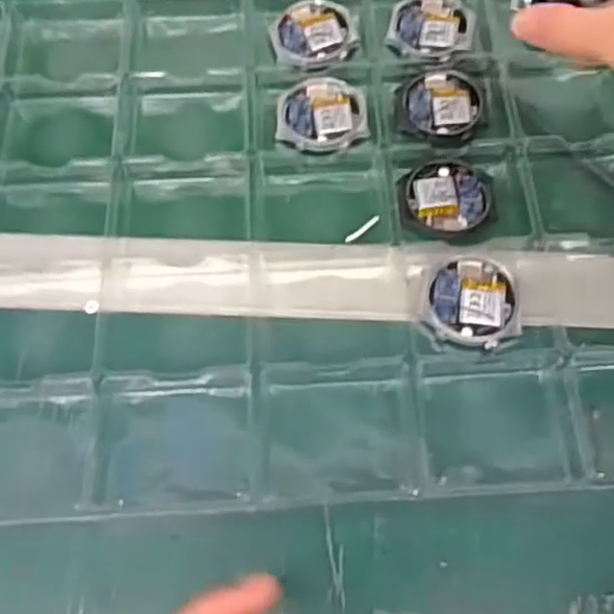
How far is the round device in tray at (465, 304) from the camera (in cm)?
35.2
